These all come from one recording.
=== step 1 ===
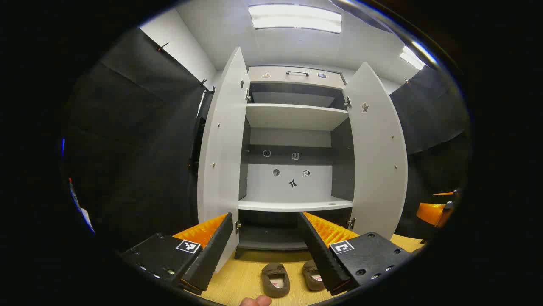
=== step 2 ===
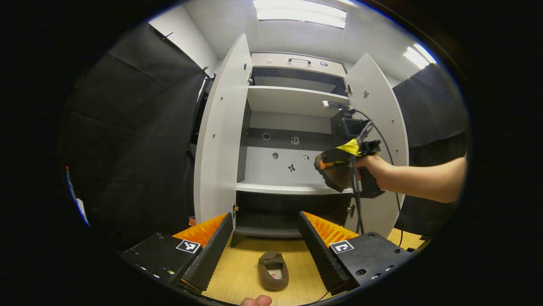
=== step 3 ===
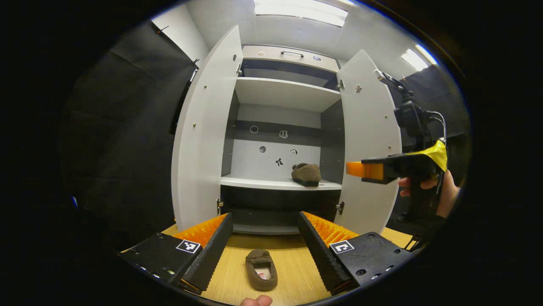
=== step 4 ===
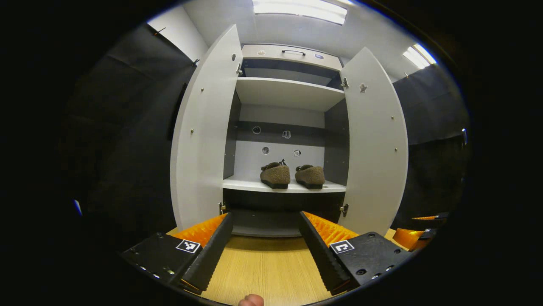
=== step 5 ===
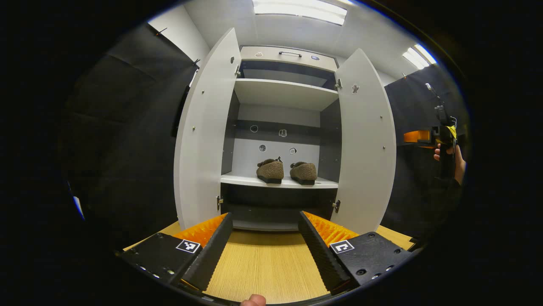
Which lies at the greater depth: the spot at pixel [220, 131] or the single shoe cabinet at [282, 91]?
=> The single shoe cabinet at [282, 91].
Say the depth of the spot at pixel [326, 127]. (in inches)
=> 26.0 in.
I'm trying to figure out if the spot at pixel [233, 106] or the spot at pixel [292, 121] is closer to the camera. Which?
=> The spot at pixel [233, 106].
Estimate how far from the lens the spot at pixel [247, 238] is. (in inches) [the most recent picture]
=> 19.9 in.
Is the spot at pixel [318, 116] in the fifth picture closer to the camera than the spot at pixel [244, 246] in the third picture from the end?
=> No.
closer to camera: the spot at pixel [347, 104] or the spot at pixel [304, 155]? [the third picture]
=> The spot at pixel [347, 104].
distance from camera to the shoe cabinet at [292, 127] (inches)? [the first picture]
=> 29.7 in.
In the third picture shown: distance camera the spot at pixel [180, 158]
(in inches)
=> 7.3 in.
